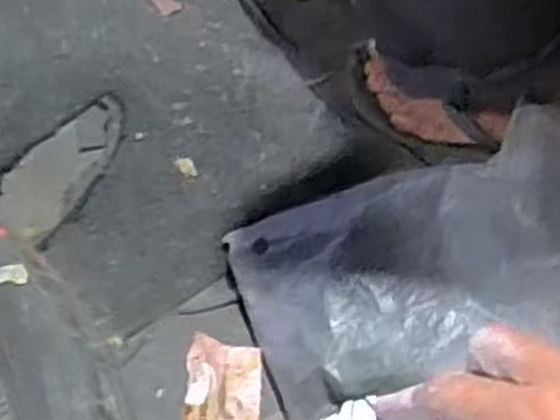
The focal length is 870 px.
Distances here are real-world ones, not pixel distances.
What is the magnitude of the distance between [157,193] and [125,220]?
0.136ft

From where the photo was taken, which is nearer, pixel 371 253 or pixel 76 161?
pixel 371 253

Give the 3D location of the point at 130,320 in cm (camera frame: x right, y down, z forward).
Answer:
(-13.0, 9.6, 75.1)

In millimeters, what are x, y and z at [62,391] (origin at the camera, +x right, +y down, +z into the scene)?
(-140, 117, 551)

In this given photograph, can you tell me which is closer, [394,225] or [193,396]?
[193,396]

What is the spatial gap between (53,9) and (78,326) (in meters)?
0.460

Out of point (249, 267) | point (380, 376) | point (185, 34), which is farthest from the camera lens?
point (185, 34)

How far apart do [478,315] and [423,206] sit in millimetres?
107

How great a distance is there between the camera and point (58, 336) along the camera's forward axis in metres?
0.577

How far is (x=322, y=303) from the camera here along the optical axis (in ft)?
2.318

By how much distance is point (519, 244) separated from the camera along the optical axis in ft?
2.221

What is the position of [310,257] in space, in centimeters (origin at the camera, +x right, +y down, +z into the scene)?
(2.5, 4.0, 72.4)

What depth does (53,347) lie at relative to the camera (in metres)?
0.568

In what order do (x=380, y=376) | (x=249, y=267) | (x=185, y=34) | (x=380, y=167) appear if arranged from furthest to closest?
(x=185, y=34), (x=380, y=167), (x=249, y=267), (x=380, y=376)

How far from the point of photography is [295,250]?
2.399ft

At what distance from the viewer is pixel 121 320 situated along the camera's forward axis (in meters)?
0.752

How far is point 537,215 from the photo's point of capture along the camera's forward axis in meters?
0.680

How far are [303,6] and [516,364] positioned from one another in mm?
666

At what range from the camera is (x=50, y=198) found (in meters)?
0.816

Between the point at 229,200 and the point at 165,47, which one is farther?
the point at 165,47

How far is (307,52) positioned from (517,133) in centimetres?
25.7

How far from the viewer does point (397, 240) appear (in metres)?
0.717

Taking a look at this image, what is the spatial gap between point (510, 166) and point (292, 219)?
18.5cm
